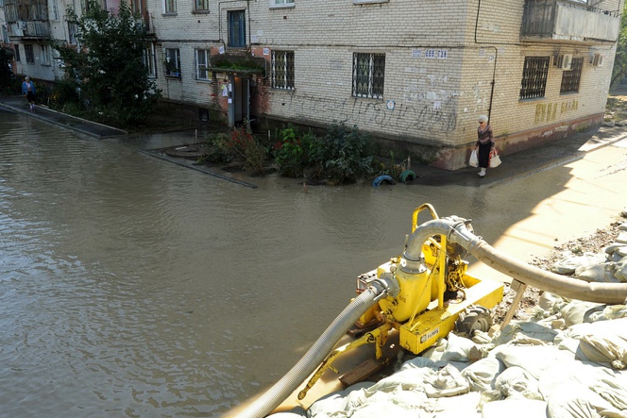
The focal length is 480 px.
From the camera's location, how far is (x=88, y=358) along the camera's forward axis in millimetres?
4947

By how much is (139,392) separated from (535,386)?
3.41 meters

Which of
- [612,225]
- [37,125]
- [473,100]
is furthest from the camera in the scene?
[37,125]

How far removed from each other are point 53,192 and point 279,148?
5.27 meters

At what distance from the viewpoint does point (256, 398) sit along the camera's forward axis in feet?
14.8

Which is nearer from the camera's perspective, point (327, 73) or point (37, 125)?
point (327, 73)

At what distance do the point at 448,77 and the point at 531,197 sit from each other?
3365 mm

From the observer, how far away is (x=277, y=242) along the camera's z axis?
25.7 ft

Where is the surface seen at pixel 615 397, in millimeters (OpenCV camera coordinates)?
(1852, 1159, 2975)

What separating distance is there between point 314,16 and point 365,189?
6189mm

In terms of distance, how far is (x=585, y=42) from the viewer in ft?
48.1

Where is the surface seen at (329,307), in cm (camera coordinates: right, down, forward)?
(19, 121, 592)

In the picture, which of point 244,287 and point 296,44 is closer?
point 244,287

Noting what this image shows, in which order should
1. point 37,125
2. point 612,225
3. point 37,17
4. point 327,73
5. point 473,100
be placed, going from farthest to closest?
point 37,17 > point 37,125 > point 327,73 > point 473,100 > point 612,225

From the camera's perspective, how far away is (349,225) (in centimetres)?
852

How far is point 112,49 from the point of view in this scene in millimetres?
16714

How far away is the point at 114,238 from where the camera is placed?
7.96m

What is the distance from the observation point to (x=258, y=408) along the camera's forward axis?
399 centimetres

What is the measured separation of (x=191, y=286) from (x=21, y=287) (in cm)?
224

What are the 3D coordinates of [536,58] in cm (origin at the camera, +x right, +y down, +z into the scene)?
(628, -422, 1354)

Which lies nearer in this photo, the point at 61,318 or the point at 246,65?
the point at 61,318

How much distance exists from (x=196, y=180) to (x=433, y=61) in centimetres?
627

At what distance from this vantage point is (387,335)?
494 cm
